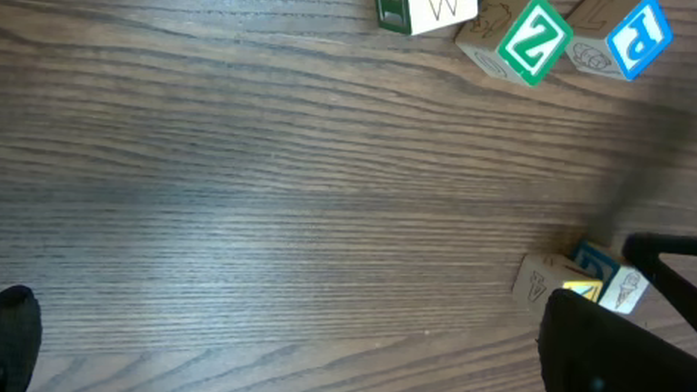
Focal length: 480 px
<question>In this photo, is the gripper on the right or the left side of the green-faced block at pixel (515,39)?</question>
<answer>left</answer>
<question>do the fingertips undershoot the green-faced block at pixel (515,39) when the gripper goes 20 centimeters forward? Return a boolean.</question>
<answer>false</answer>
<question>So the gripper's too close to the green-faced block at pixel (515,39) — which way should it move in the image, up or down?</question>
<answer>down</answer>
